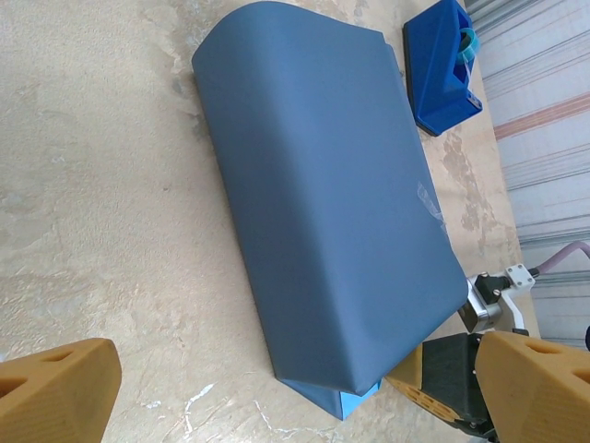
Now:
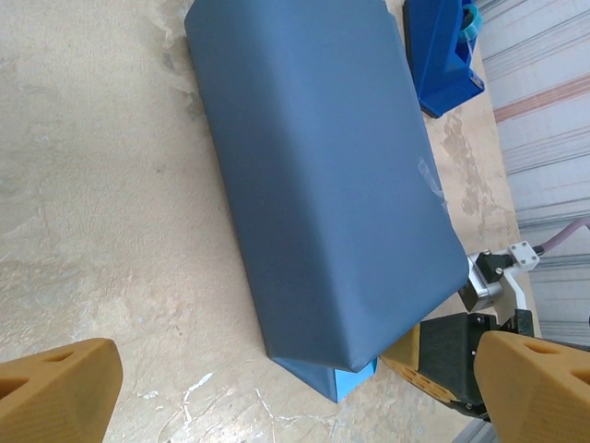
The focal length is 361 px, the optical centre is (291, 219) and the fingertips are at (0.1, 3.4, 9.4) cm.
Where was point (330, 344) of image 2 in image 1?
[334, 363]
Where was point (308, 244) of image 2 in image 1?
[308, 260]
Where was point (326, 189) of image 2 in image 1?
[325, 207]
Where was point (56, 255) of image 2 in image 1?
[68, 269]
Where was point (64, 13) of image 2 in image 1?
[82, 43]
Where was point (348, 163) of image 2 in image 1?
[345, 183]
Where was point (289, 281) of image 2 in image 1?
[288, 295]
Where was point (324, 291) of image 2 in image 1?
[323, 306]
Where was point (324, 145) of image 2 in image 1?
[323, 165]
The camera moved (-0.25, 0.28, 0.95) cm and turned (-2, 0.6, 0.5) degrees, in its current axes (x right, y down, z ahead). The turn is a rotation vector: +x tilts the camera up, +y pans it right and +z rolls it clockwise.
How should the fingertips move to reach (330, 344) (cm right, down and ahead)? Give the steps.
Match in image 1: (334, 363)
Lens distortion: small
Corrected for the turn = (334, 363) rotated by (2, -0.6, -0.5) degrees = (331, 348)
Shift in y = 348 - 344 = 4 px, too small to triangulate
Depth ≈ 18.4 cm
Right of the camera = (x - centre x) · depth / focal length = (330 - 291) · 18.4 / 361 = 2.0 cm
Down from the camera = (y - centre y) · depth / focal length = (344 - 219) · 18.4 / 361 = 6.4 cm
From the fingertips = (right, down, depth) - fingertips = (2.0, 6.4, 18.4) - (0.1, 3.4, 9.4) = (1.9, 3.0, 9.0) cm
Between the fingers? no
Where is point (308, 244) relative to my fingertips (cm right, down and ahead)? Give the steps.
Match in image 1: (308, 260)
Lens distortion: small
Corrected for the turn = (308, 260) rotated by (2, -0.6, -0.5) degrees = (304, 247)
Shift in x = 304 - 308 = -4 px, too small to triangulate
Depth ≈ 18.4 cm
Right of the camera = (x - centre x) · depth / focal length = (308 - 291) · 18.4 / 361 = 0.9 cm
Down from the camera = (y - centre y) · depth / focal length = (244 - 219) · 18.4 / 361 = 1.3 cm
From the fingertips = (right, down, depth) - fingertips = (0.9, 1.3, 18.4) - (0.1, 3.4, 9.4) = (0.8, -2.1, 9.0) cm
Between the fingers? no
